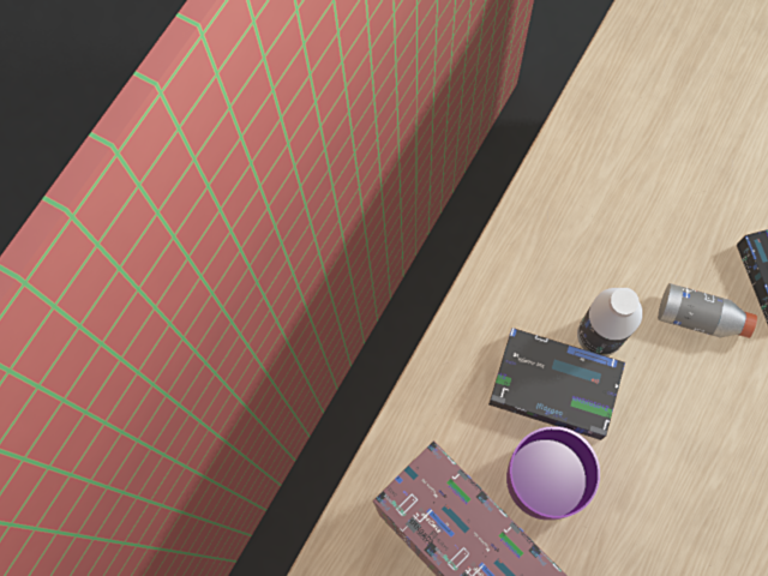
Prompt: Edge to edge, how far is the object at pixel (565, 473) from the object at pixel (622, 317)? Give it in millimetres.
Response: 112

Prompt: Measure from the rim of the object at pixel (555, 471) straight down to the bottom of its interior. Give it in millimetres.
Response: 70

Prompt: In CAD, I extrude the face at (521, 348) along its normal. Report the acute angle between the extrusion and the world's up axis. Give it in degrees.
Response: 0

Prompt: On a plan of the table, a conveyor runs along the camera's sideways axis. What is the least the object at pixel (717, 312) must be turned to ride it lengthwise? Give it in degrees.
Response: 17

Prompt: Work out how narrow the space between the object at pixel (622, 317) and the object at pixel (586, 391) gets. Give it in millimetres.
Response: 5

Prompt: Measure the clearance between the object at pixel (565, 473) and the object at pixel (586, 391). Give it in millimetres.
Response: 14

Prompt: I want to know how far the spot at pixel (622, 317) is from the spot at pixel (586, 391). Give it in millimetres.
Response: 118

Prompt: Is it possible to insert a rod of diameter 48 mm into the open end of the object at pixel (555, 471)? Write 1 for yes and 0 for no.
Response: 1

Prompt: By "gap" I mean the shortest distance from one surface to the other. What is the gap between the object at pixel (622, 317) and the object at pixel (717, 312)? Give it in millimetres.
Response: 41

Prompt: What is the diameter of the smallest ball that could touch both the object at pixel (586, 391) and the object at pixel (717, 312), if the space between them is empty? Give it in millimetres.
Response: 72

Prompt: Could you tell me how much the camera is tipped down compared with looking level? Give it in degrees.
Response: 72

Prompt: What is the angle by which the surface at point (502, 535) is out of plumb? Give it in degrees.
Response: 90

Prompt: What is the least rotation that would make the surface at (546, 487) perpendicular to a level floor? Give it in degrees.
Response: 90

